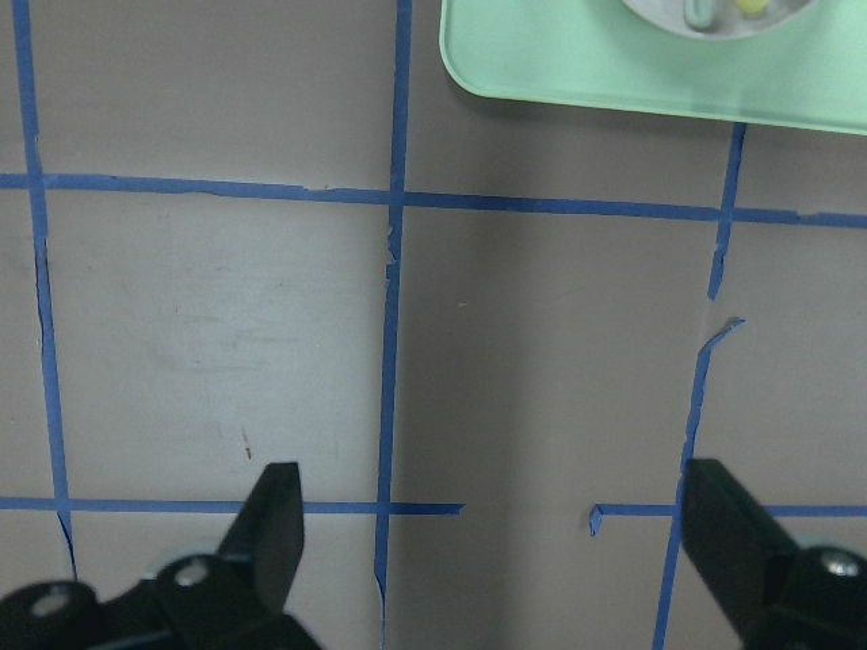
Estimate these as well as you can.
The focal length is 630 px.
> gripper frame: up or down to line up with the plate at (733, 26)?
up
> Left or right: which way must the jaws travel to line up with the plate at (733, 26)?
right
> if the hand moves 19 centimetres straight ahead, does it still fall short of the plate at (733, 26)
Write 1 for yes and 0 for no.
1
